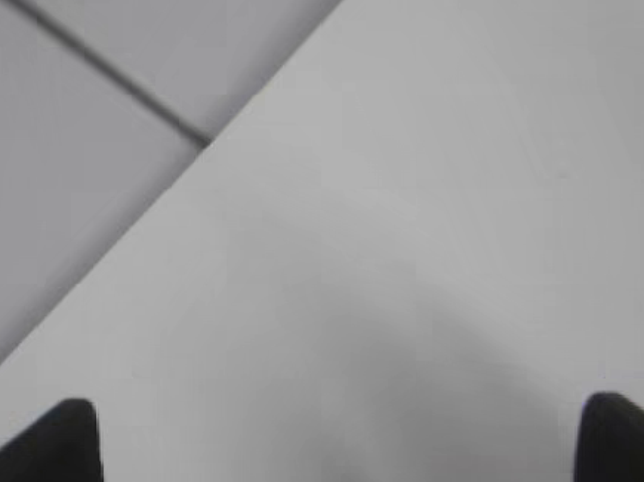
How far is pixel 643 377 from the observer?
247 mm

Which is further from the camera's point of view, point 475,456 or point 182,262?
point 182,262

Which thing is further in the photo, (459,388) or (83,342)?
(83,342)

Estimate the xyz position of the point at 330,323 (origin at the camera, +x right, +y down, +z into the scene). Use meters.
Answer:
(0.004, 0.037, 0.325)

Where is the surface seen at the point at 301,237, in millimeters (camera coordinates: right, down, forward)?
(-10, -2, 355)

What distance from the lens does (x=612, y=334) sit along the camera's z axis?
0.26m

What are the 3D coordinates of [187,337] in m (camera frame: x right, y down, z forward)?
(-0.068, 0.049, 0.366)

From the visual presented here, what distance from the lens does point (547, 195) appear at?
29.6 centimetres

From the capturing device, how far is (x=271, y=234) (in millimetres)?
366

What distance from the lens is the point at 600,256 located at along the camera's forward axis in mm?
272

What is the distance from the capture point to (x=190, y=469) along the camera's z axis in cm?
33.4

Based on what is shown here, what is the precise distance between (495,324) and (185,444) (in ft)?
0.51

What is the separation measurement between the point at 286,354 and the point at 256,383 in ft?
0.06

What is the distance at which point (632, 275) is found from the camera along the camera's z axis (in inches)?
10.32

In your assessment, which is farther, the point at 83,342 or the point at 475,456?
the point at 83,342

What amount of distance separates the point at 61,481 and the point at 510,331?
0.21 meters

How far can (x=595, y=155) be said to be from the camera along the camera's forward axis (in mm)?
292

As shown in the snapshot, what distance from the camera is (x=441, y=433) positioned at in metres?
0.28

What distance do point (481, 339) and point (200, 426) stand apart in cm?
14.1

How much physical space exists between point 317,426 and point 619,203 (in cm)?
15.1

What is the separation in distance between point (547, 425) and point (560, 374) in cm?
1.9
